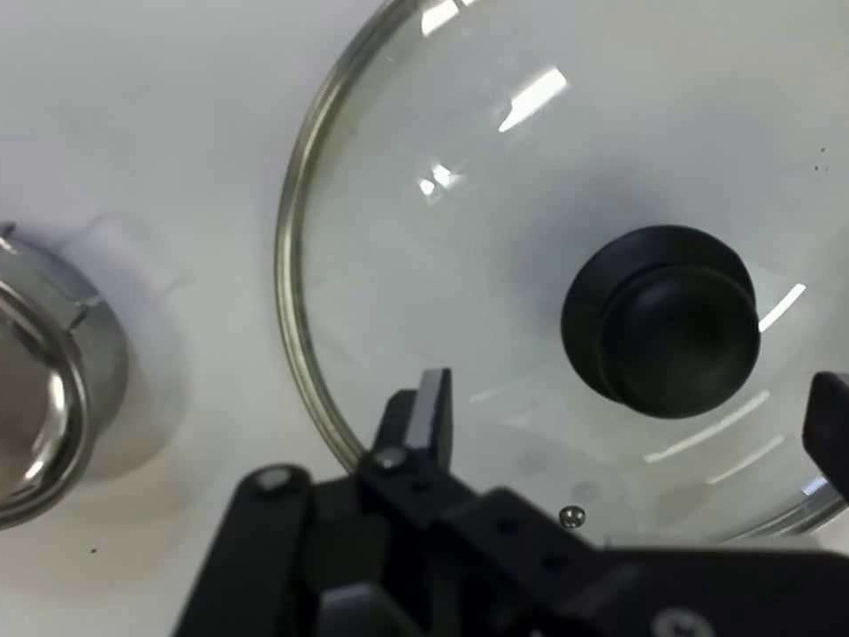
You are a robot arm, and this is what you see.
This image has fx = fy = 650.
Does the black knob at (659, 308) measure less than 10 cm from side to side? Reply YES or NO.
YES
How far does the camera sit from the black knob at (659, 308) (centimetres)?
approximately 18.5 cm
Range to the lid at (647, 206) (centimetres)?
approximately 23.6 cm
